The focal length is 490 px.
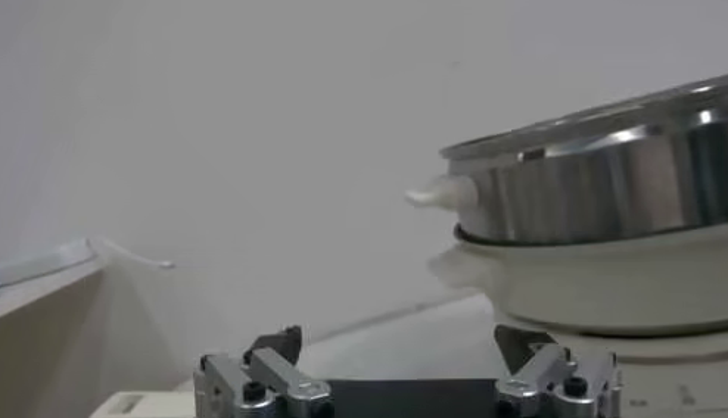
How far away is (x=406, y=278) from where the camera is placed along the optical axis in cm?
71.2

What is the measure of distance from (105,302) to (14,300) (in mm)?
208

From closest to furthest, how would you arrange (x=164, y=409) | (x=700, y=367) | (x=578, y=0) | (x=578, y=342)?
(x=700, y=367), (x=578, y=342), (x=164, y=409), (x=578, y=0)

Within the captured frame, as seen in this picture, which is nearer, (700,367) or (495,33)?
(700,367)

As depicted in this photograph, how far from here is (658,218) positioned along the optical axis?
0.268m

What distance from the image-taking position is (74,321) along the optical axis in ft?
2.307

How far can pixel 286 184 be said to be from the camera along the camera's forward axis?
27.08 inches

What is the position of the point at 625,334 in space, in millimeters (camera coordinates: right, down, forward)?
(164, 79, 299)

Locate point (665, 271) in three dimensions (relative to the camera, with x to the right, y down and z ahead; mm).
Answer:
(172, 36, 272)

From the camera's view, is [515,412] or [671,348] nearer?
[515,412]

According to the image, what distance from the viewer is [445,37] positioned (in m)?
0.670

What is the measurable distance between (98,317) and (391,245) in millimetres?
440

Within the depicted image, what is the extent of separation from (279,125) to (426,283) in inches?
12.16

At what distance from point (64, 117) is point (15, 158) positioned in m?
0.089

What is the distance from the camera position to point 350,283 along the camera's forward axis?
710 mm

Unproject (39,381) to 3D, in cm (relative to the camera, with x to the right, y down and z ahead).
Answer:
(-48.2, 25.7, 71.3)

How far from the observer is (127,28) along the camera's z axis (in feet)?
2.141

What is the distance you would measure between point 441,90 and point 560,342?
1.437 feet

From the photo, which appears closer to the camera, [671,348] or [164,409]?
[671,348]

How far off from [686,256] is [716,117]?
3.03 inches

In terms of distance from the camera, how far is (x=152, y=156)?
675 mm

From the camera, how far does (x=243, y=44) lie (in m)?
0.661

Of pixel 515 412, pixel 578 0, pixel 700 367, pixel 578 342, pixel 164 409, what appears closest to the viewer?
pixel 515 412
